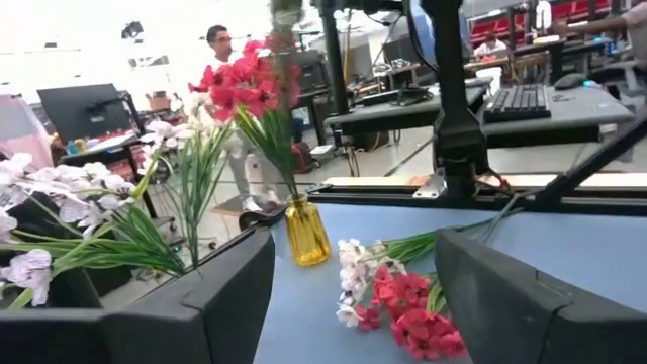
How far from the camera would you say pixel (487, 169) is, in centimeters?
60.5
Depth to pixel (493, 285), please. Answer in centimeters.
7.4
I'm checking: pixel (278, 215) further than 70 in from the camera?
No.
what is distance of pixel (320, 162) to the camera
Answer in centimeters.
432.3
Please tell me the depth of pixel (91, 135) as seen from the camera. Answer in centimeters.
291.1
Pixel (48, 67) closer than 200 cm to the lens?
No.
